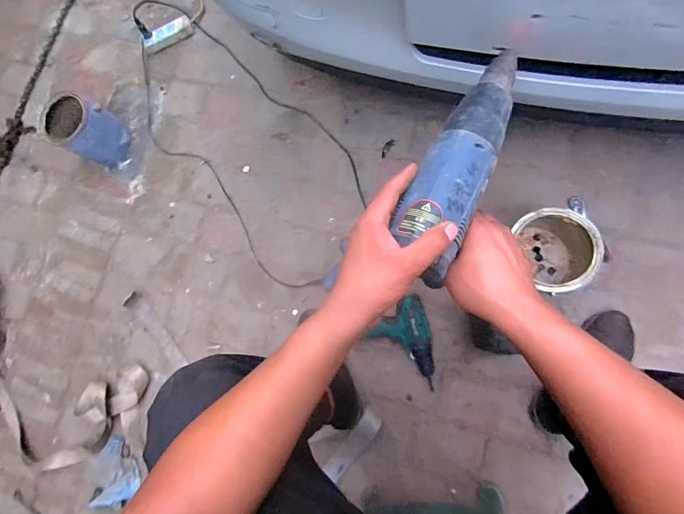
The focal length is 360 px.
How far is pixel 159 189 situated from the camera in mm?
1057

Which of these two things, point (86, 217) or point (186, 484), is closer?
point (186, 484)

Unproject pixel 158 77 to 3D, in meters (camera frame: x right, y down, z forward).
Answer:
(-0.554, -0.543, 1.078)

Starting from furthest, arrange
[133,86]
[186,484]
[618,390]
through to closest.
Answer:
[133,86], [186,484], [618,390]

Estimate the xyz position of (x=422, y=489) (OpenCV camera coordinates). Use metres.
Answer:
(0.179, 0.519, 0.797)

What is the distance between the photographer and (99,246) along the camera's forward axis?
1066mm

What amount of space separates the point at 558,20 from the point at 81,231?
4.082ft

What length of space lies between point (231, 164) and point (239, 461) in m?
0.850

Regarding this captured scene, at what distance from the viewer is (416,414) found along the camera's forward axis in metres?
0.821

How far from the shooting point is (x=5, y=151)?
3.721 ft

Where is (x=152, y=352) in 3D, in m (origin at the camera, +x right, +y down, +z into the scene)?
(-0.527, 0.266, 0.994)

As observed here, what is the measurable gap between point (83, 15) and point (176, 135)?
564 mm

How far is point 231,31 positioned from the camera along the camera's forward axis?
1026 millimetres

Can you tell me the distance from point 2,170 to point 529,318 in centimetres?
153.6

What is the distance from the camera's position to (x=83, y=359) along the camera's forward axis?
41.29 inches

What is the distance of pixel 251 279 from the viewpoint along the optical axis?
0.945 m

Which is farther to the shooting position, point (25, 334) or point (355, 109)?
point (25, 334)

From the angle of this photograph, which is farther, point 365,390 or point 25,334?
point 25,334

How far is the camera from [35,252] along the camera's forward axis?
112.0 cm

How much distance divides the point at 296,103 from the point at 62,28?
88.7 centimetres

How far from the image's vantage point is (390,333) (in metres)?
0.839

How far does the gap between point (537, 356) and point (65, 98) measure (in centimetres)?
126.9

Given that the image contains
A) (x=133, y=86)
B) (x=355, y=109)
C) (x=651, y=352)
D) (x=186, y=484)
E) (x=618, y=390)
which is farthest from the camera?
(x=133, y=86)
